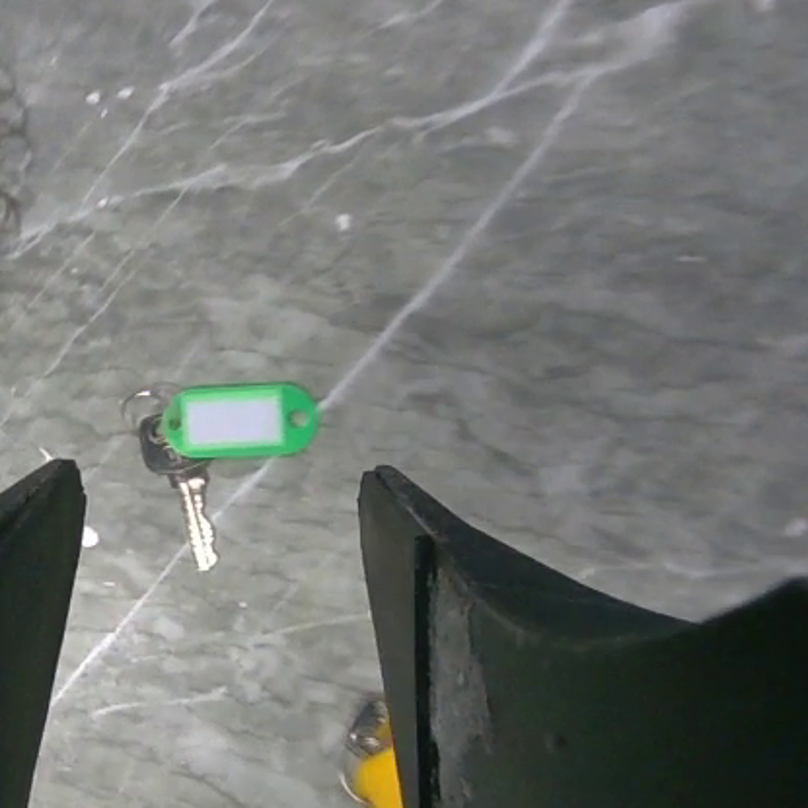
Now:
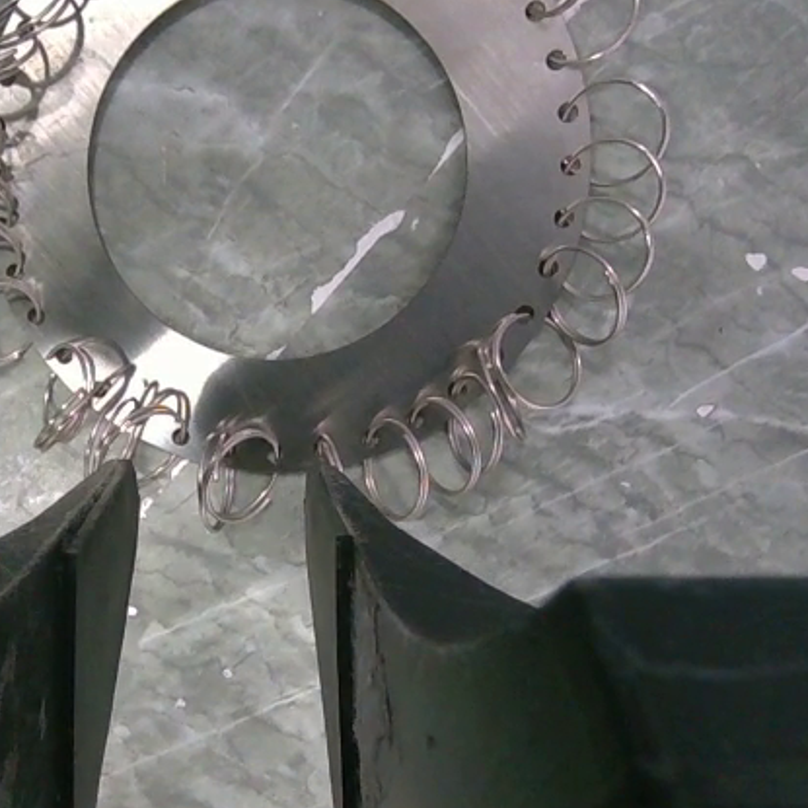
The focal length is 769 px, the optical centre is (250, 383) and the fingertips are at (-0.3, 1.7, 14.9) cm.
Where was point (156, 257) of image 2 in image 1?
out of view
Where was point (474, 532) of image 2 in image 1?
out of view
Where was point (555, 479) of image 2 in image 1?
[30, 286]
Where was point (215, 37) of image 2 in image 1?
out of view
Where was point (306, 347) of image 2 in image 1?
out of view
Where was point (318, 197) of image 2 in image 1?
out of view
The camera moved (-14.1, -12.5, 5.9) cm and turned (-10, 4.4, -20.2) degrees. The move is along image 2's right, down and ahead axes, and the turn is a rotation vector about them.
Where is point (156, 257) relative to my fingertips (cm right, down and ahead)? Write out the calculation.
Same point in image 1: out of view, so can't triangulate
Depth by eye ≈ 18.1 cm
Right of the camera = (x - centre x) · depth / focal length = (156 - 250) · 18.1 / 769 = -2.2 cm
Down from the camera = (y - centre y) · depth / focal length = (257 - 383) · 18.1 / 769 = -3.0 cm
Offset = (right, down, depth) - fingertips = (-2.2, -3.0, 18.1) - (-0.3, 1.7, 14.9) = (-1.9, -4.7, 3.2) cm
Between the fingers? no
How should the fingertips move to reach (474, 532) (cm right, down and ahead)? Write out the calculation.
Same point in image 1: out of view, so can't triangulate
Depth by eye ≈ 18.3 cm
Right of the camera = (x - centre x) · depth / focal length = (474 - 250) · 18.3 / 769 = 5.3 cm
Down from the camera = (y - centre y) · depth / focal length = (532 - 383) · 18.3 / 769 = 3.5 cm
Offset = (right, down, depth) - fingertips = (5.3, 3.5, 18.3) - (-0.3, 1.7, 14.9) = (5.6, 1.8, 3.4) cm
Between the fingers? no
